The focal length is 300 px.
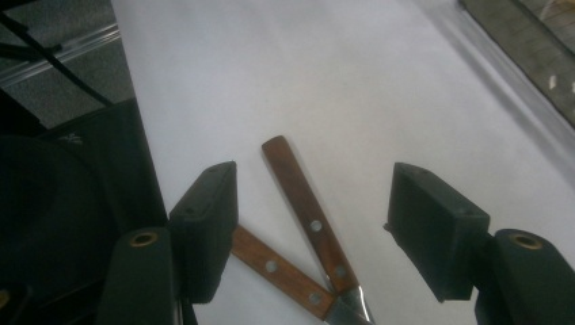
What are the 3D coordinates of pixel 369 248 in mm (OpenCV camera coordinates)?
(46, 48, 166)

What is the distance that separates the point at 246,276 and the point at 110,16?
1385mm

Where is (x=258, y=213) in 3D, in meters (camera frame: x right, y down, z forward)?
(-0.017, 0.031, 0.180)

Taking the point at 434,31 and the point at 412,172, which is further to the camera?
the point at 434,31

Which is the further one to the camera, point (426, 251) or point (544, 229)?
point (544, 229)

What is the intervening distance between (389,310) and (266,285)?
0.220 ft

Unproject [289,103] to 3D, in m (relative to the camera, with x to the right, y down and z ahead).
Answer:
(0.002, -0.041, 0.206)

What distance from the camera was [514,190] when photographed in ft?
0.551

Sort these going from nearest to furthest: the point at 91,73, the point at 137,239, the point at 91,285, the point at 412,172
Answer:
the point at 137,239 → the point at 412,172 → the point at 91,285 → the point at 91,73

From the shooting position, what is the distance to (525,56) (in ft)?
0.606

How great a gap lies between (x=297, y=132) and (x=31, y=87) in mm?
1358

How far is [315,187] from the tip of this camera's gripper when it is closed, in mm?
70

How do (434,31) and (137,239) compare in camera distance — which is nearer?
(137,239)

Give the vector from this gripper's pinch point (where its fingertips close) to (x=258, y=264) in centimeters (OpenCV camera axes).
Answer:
(-2.4, 4.9, 4.6)

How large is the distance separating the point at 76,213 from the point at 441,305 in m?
0.262

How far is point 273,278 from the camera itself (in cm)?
15.5

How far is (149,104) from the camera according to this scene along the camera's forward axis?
0.718 ft

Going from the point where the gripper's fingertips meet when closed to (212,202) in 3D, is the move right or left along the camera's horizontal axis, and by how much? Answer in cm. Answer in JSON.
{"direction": "left", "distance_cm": 2.8}

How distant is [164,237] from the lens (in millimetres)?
66

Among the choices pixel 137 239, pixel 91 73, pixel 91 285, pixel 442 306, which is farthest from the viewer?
pixel 91 73

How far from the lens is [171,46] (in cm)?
23.8

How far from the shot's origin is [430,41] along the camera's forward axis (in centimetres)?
21.1

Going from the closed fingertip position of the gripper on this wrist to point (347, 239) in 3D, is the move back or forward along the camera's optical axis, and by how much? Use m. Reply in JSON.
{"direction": "forward", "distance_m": 0.056}

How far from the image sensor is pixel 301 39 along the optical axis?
0.225 meters

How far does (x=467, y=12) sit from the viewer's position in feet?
0.703

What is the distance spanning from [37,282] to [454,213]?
249 millimetres

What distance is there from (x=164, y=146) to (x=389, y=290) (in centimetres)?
16.8
